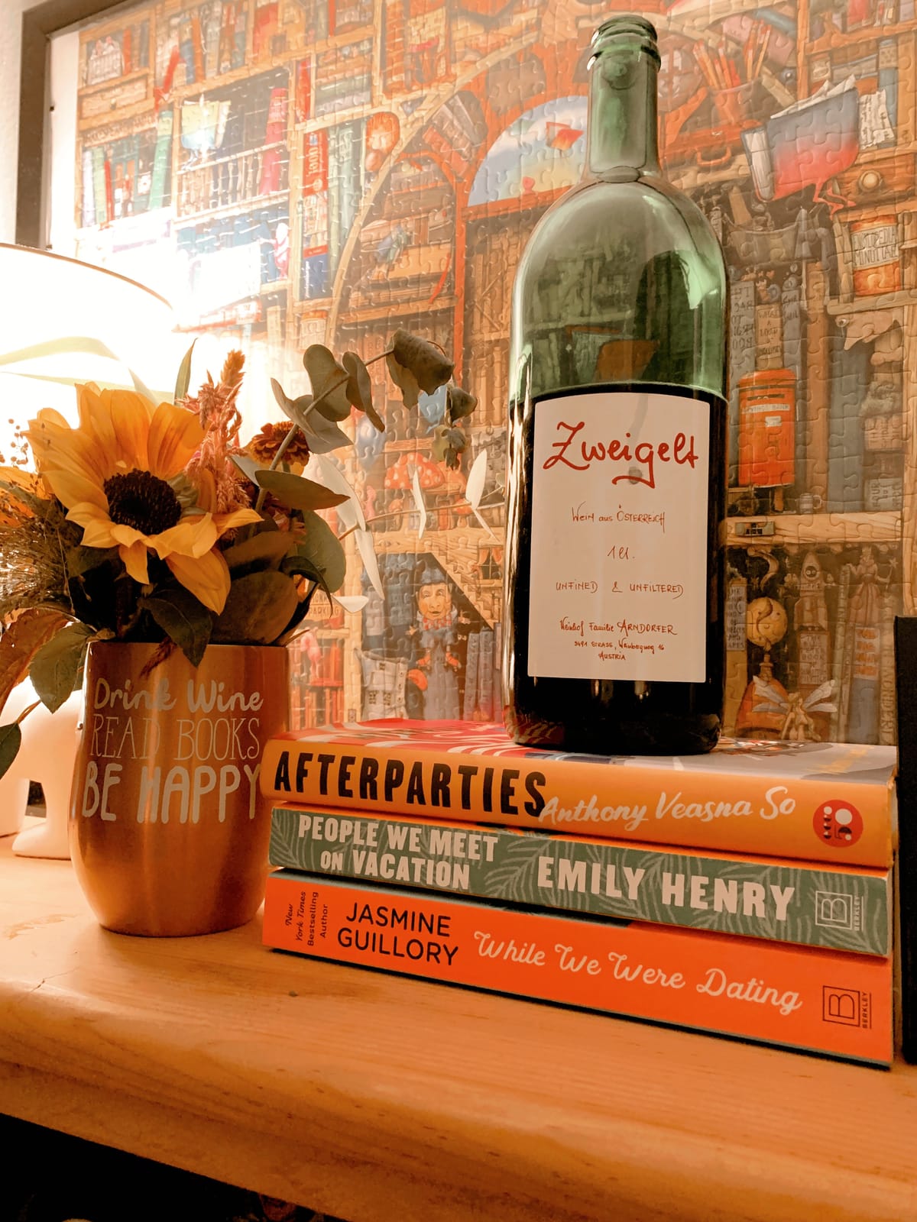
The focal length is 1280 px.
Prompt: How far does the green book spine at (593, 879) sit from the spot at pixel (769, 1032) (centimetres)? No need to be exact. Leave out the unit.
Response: 7

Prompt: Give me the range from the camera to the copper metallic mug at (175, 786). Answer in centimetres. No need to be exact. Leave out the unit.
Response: 49

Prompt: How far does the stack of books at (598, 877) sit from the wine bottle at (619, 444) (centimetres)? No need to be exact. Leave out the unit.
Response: 16

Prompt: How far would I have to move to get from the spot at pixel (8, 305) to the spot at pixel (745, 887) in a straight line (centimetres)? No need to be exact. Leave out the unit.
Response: 49

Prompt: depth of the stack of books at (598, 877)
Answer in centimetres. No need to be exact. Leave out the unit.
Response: 42

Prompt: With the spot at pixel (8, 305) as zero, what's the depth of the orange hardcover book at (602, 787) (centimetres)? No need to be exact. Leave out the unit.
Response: -25

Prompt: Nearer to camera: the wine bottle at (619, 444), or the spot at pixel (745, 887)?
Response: spot at pixel (745, 887)

